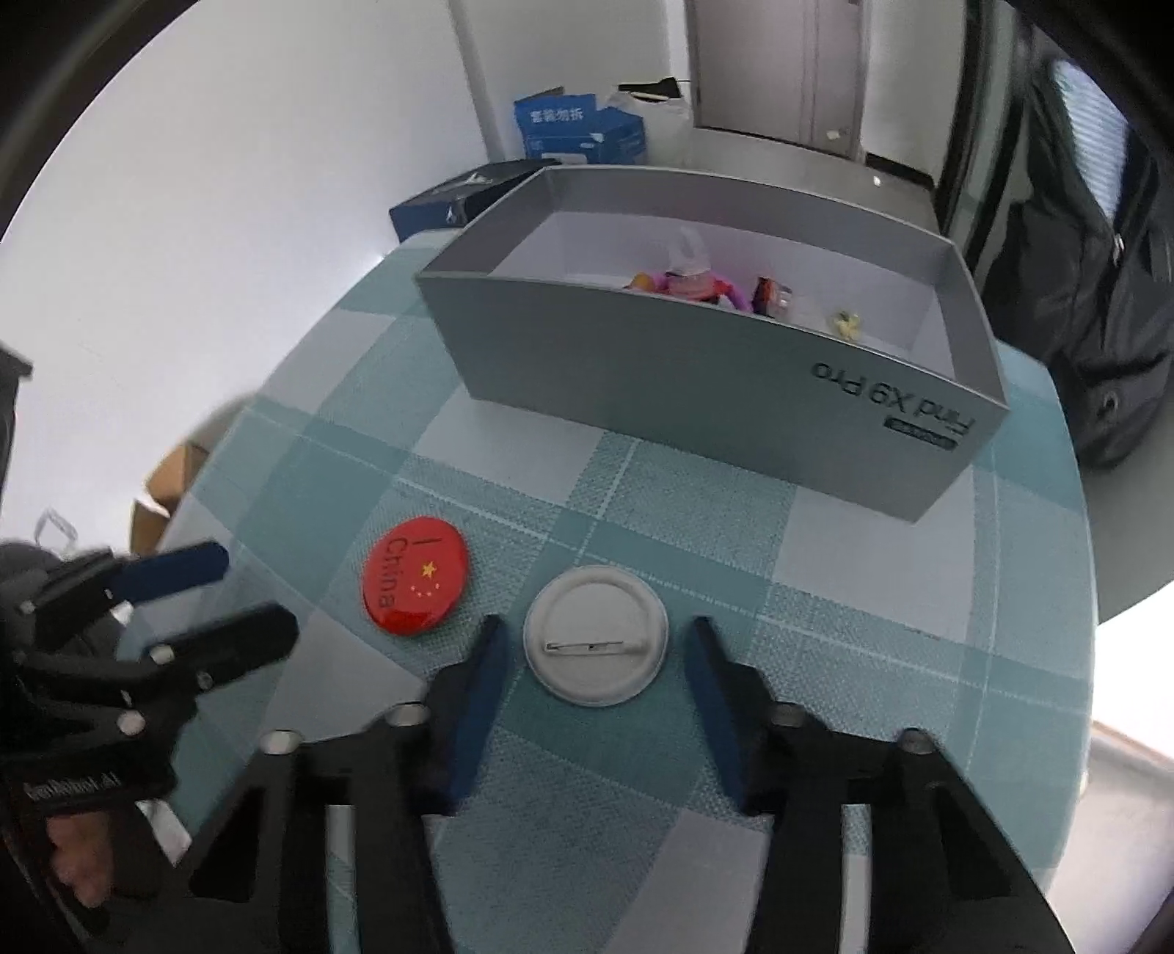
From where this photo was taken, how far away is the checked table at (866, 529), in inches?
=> 5.3
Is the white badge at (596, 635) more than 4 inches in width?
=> No
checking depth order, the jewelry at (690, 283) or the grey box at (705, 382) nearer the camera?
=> grey box
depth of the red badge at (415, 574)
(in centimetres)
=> 13.8
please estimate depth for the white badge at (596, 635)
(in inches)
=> 5.0
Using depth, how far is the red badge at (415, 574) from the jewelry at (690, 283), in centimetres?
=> 14.6
